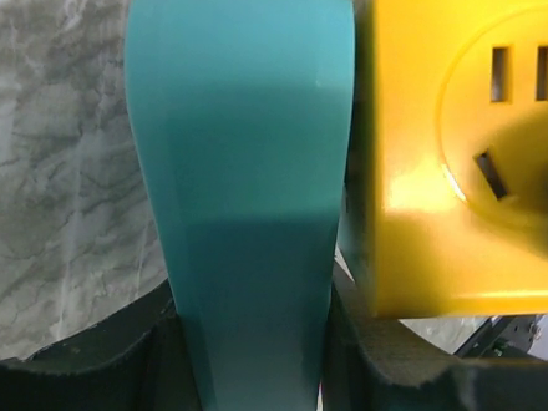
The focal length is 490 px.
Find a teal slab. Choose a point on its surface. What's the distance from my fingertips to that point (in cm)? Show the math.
Where the fingertips would meet: at (266, 264), depth ≈ 14.9 cm
Teal slab: at (239, 65), depth ≈ 6.3 cm
Ahead = object depth - fingertip depth = 6.3 - 14.9 = -8.6 cm
Right of the fingertips ≈ 0.0 cm
Down from the fingertips ≈ -3.6 cm
Straight-line distance = sqrt(ahead^2 + right^2 + down^2) = sqrt((-8.6)^2 + 0.0^2 + (-3.6)^2) = 9.3 cm
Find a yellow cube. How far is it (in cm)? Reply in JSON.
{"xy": [521, 34], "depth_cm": 6.9}
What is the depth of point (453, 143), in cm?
7.2
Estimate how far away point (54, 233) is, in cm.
16.9
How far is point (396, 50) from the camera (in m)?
0.070
